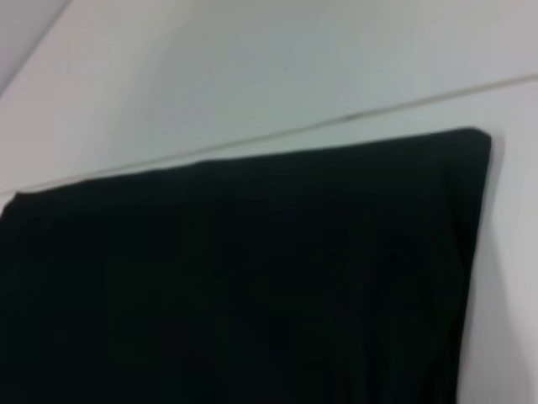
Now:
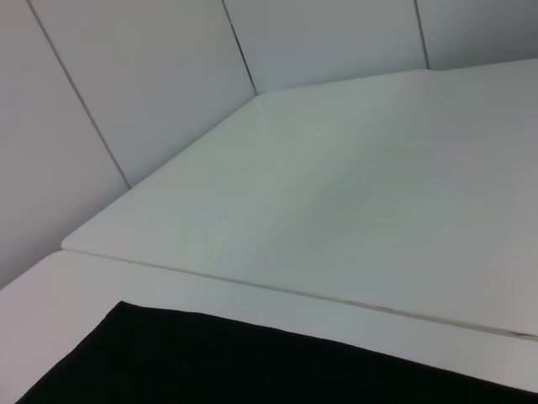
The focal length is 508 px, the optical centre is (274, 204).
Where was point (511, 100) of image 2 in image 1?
out of view
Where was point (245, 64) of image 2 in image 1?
out of view
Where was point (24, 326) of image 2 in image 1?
out of view
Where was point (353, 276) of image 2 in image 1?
[205, 125]
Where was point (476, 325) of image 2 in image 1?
[314, 123]
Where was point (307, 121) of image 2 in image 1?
out of view
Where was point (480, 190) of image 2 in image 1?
[304, 0]
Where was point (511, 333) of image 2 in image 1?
[343, 118]
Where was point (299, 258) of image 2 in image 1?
[154, 128]
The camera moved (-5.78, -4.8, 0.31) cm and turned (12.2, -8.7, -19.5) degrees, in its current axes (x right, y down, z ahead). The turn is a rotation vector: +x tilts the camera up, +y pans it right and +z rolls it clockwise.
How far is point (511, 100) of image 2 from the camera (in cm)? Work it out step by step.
Match in image 1: out of view, so can't triangulate
Depth by eye ≈ 70.8 cm
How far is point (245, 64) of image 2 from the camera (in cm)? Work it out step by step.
Match in image 1: out of view, so can't triangulate
Depth by eye ≈ 116.2 cm
